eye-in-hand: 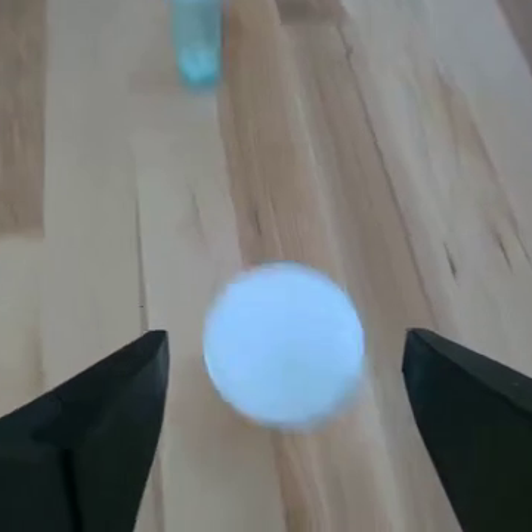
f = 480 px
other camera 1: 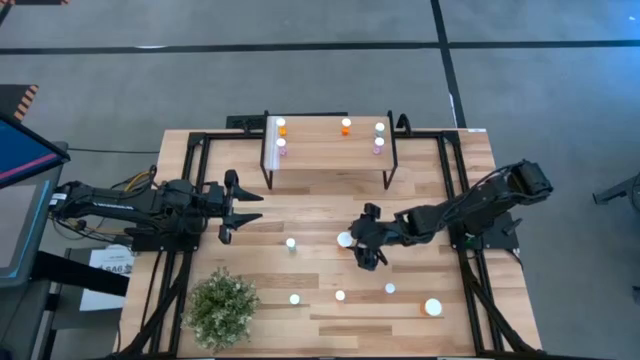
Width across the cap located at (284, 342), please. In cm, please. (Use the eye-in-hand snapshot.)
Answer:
4.4 cm.
